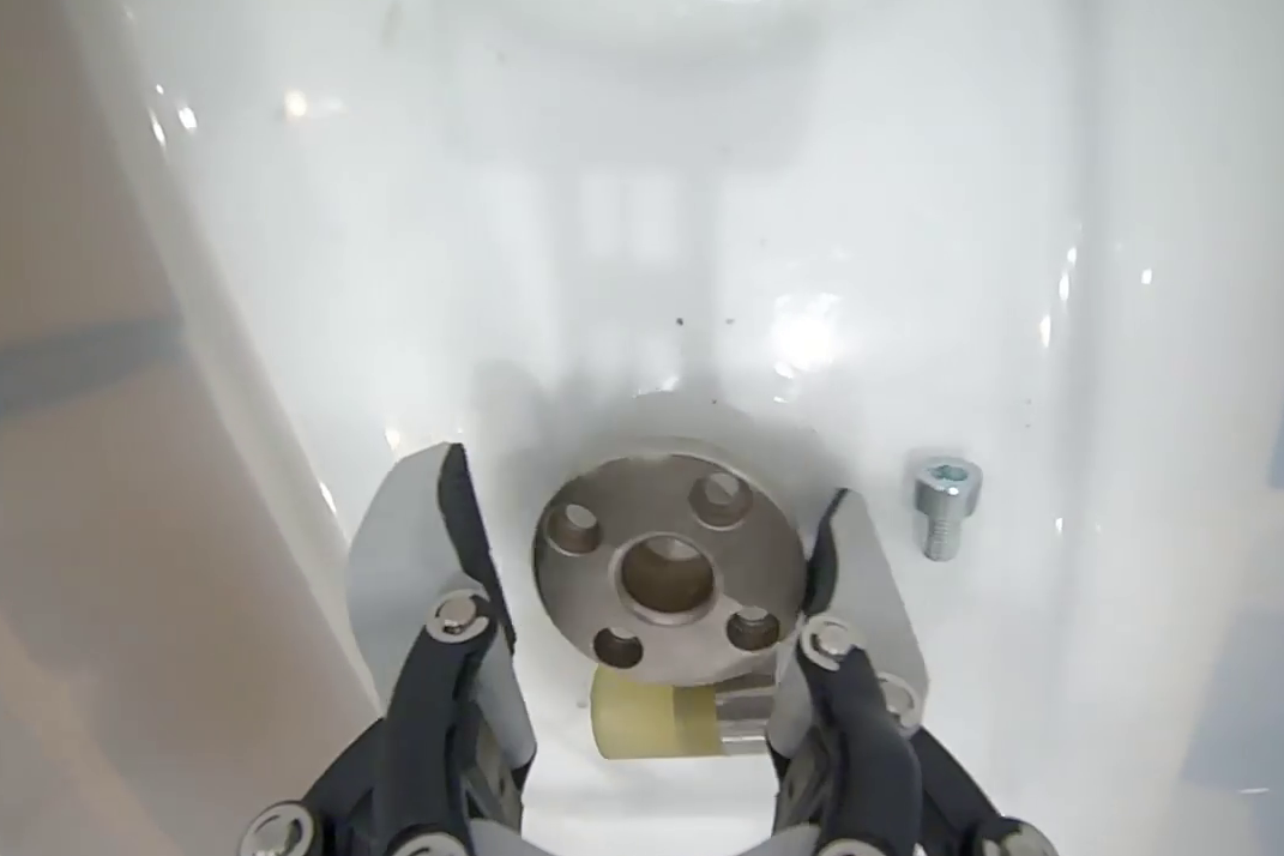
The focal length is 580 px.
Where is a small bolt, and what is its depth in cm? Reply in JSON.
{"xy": [944, 499], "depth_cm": 11.4}
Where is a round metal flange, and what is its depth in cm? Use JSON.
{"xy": [664, 576], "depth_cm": 12.4}
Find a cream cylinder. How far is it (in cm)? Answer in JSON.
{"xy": [652, 721], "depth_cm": 14.0}
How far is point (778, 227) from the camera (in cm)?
10.2
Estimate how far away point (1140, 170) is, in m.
0.087
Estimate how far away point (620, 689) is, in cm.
14.1
